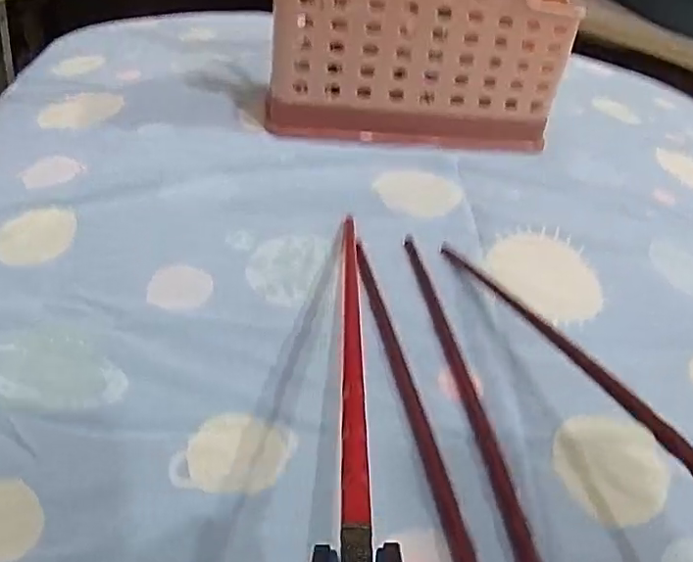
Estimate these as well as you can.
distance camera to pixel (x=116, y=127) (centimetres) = 36.6
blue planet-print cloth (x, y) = (x=121, y=357)
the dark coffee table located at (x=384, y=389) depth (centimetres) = not in view
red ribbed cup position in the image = not in frame
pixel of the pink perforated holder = (x=420, y=34)
